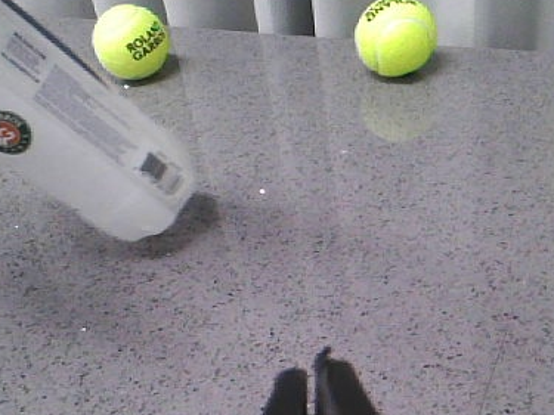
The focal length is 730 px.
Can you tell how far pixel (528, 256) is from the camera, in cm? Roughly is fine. It's roughly 42 cm from the lens.
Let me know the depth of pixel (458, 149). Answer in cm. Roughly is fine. About 53 cm.
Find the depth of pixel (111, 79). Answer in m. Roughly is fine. About 0.71 m from the camera.
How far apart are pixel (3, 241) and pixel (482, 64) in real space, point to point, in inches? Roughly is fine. The distance is about 16 in.
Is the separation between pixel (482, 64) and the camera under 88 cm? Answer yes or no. Yes.
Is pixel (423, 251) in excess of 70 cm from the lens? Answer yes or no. No.
